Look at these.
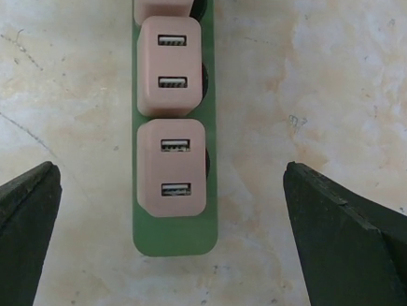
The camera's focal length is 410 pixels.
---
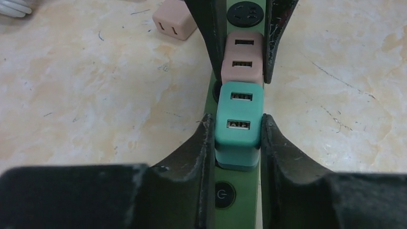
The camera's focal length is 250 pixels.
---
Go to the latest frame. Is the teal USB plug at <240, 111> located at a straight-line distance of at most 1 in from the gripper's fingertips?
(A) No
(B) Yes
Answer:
B
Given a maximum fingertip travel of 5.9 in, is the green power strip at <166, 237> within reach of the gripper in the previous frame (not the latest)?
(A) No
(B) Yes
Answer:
B
